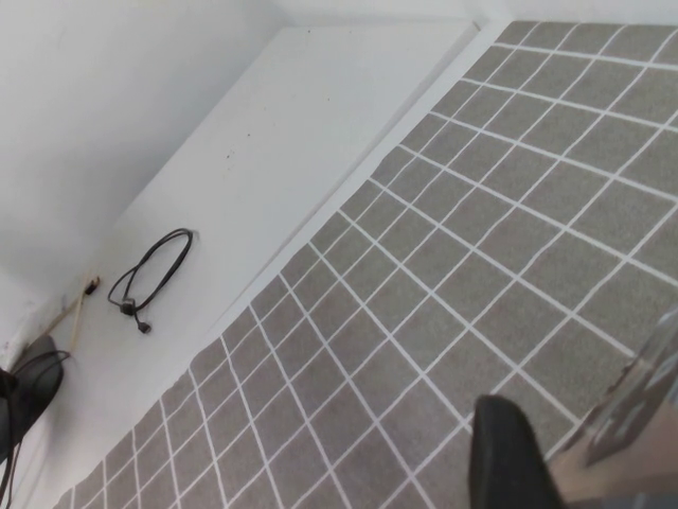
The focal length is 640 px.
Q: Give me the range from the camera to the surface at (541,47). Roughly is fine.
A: That's 48 centimetres.
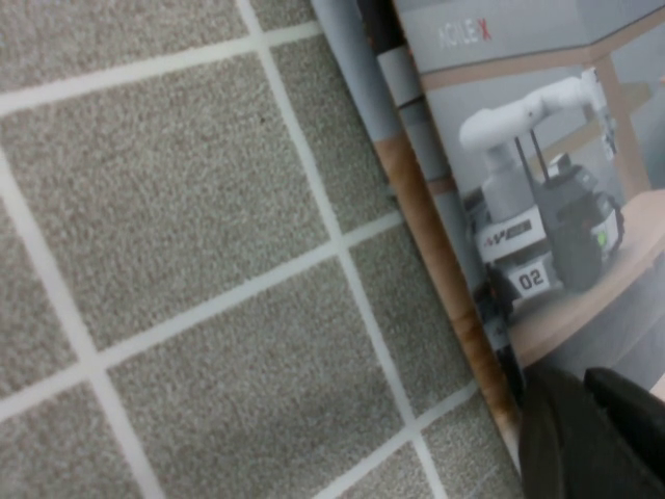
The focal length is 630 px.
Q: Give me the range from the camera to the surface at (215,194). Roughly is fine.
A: That's 10 centimetres.
